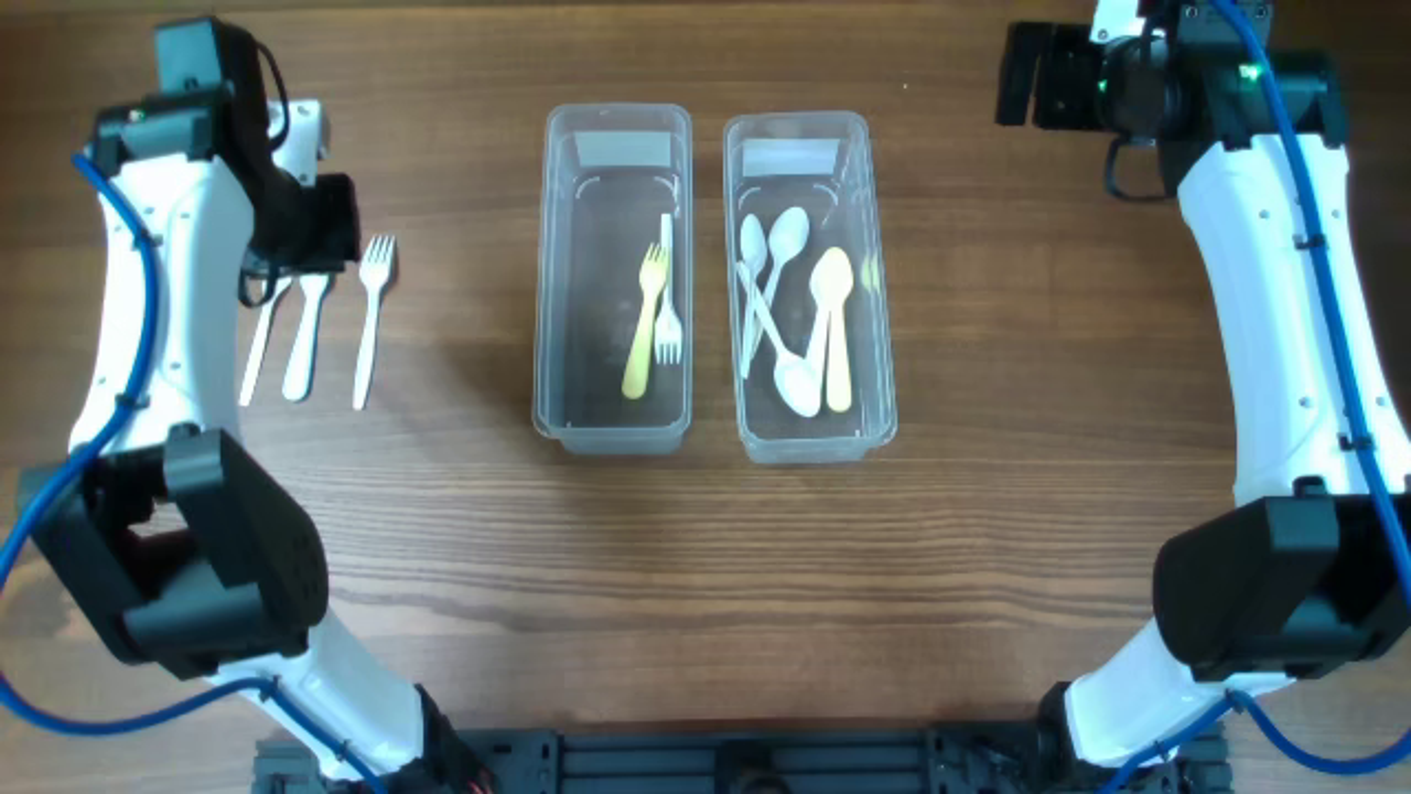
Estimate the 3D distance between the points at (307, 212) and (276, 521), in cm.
29.8
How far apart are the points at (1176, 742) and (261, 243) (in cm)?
67.3
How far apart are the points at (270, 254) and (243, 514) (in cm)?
31.3
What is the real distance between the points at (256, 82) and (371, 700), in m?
0.398
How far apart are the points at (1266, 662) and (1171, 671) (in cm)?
6.8
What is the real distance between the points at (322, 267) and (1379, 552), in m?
0.678
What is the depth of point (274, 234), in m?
0.671
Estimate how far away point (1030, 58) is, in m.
0.676
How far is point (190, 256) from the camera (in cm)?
50.1
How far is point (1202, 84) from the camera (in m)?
0.492
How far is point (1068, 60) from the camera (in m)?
0.657
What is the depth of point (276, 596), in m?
0.473
